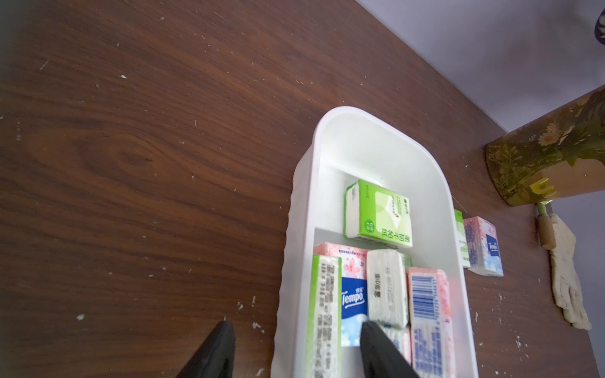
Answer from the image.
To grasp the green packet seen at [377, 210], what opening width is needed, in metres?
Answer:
~0.07 metres
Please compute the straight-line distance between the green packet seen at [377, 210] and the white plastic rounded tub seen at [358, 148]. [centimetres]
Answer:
~6 centimetres
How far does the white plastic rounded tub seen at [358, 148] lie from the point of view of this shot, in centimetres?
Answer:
~21 centimetres
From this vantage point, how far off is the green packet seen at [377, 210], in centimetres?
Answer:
~21 centimetres
